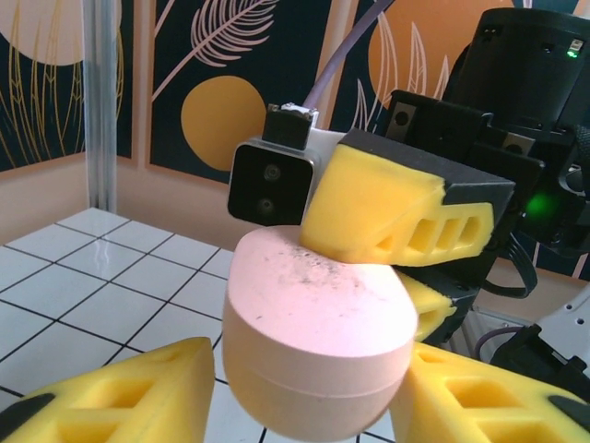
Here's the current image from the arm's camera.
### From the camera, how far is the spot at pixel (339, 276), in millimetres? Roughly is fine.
The camera sees the spot at pixel (339, 276) at a depth of 84 millimetres.

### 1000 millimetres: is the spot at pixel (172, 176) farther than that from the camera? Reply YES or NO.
NO

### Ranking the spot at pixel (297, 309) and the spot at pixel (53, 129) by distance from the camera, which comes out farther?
As for the spot at pixel (297, 309) and the spot at pixel (53, 129), the farther away is the spot at pixel (53, 129).

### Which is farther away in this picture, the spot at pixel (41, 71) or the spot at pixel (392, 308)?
Ranking the spot at pixel (41, 71) and the spot at pixel (392, 308) by depth, the farther comes out as the spot at pixel (41, 71).

